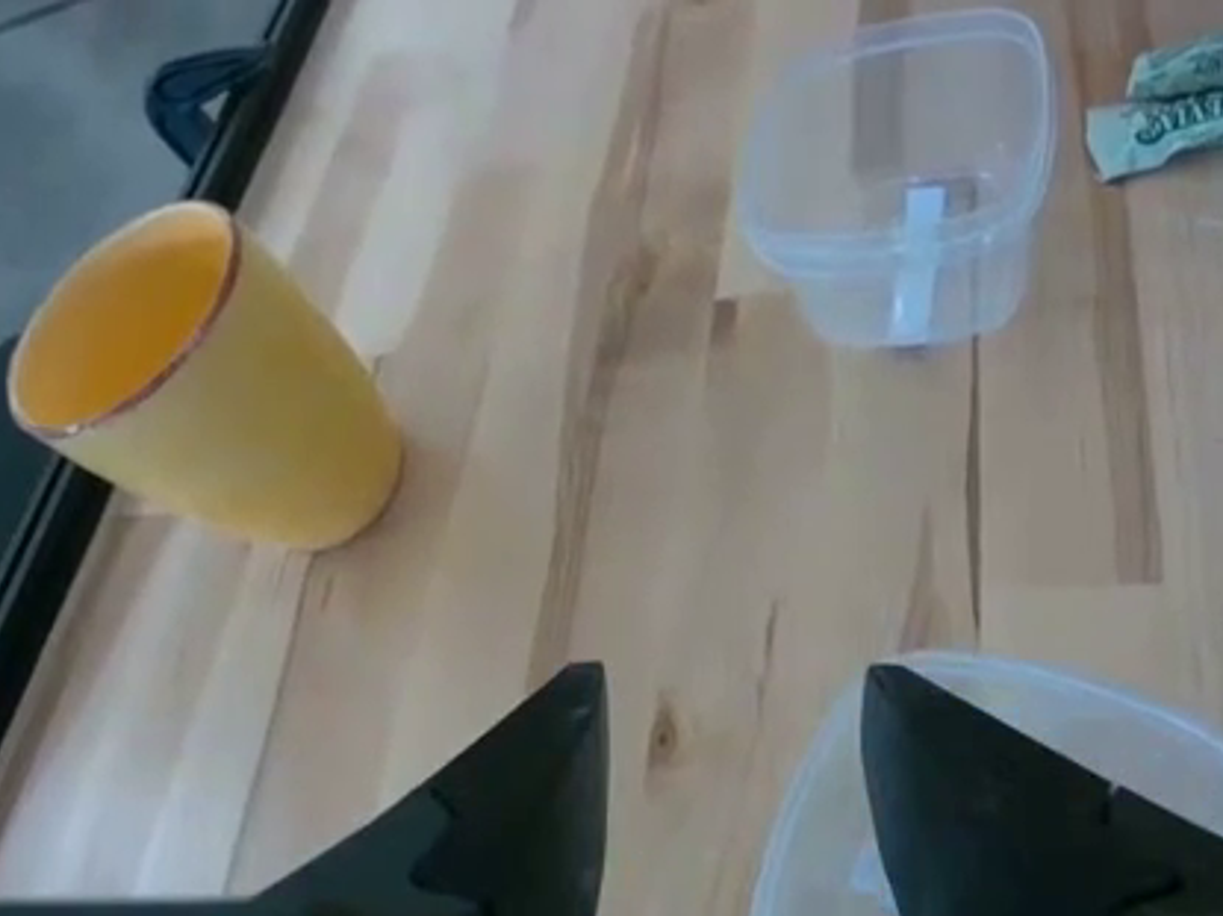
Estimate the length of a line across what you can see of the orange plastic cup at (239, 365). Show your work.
Physical span ≈ 8.0 cm
Edges: (148, 502), (295, 281)
Apparent span = √((295 − 148)² + (502 − 281)²) = 265 px
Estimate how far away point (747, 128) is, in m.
0.366
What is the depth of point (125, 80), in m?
2.915
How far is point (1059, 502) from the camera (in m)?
0.252
